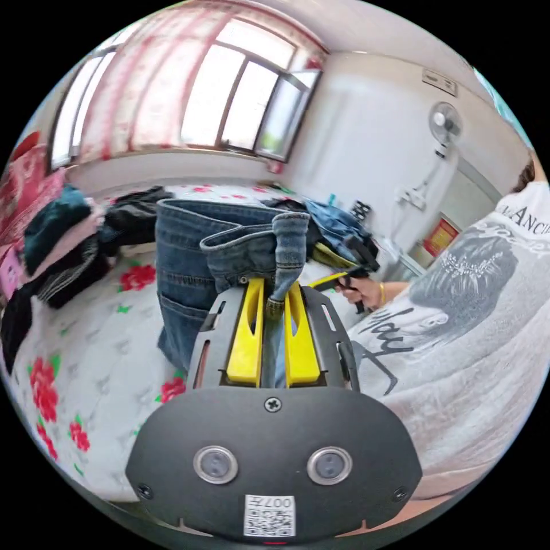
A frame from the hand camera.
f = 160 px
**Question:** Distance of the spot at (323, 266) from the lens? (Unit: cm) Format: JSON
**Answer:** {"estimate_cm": 72.0}

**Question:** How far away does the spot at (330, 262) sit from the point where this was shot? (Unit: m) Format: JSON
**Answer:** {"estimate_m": 0.722}

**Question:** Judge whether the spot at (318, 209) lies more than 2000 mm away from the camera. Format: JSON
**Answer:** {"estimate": false}

